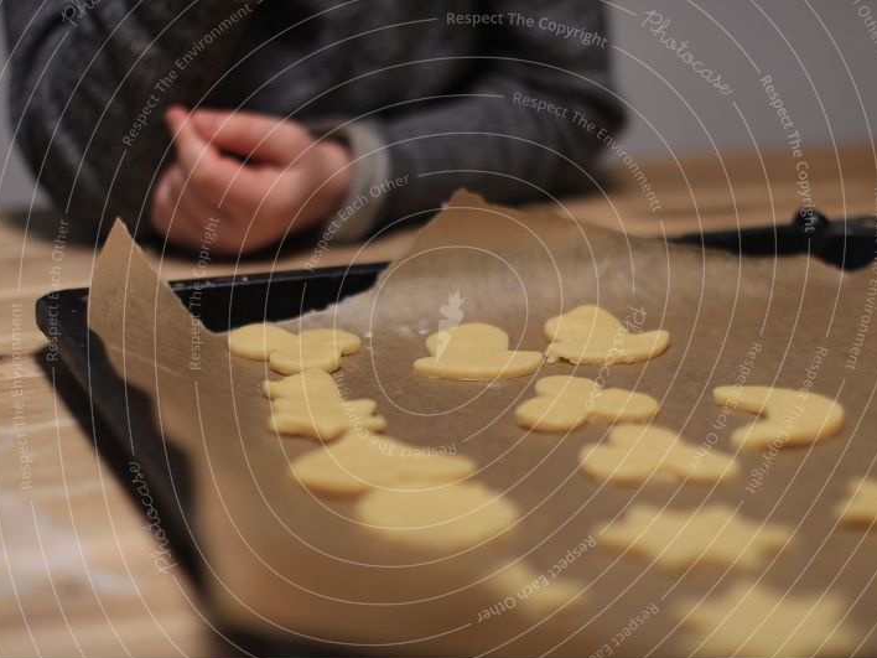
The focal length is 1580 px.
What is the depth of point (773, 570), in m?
0.529
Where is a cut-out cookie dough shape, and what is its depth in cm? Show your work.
Position in the image: (693, 538)
Opposite edges: (593, 533), (787, 543)
Apparent span = √((787 - 593)² + (543 - 533)²) = 194 px
Physical span ≈ 6.6 cm
Depth = focal length × physical span / apparent span = 1580 × 6.6 / 194 = 53.8 cm
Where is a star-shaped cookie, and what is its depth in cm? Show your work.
Position in the image: (766, 625)
Opposite edges: (674, 615), (850, 630)
Apparent span = √((850 - 674)² + (630 - 615)²) = 177 px
Physical span ≈ 5.8 cm
Depth = focal length × physical span / apparent span = 1580 × 5.8 / 177 = 51.8 cm
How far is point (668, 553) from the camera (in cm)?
53.4
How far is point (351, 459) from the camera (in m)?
0.586
